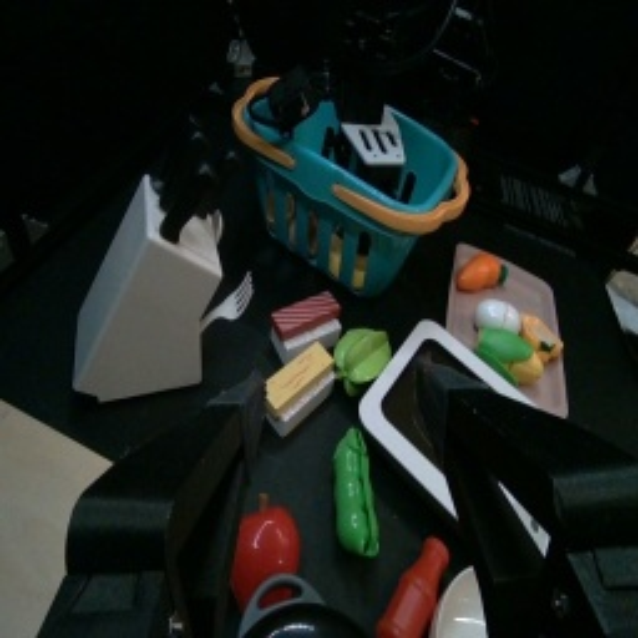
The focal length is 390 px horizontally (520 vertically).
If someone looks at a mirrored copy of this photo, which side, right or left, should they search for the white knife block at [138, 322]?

right

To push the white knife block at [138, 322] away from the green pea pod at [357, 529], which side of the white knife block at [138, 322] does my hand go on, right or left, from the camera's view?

right

